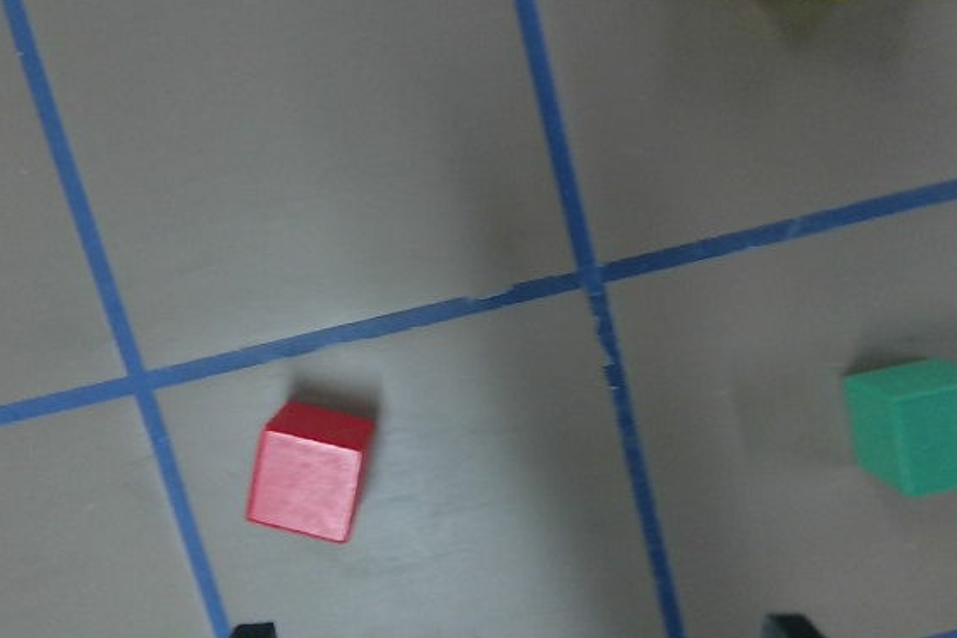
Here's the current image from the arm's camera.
Would shifting the green block at x=920, y=416 to the right be the way to align it with the stationary gripper? (Y/N) -> N
Please state how far the green block at x=920, y=416 has to travel left/right, up/down and forward/back, in directions relative to the camera, to get to the red block at x=313, y=447. -> 27.7 cm left / 1.5 cm down / 0.5 cm forward
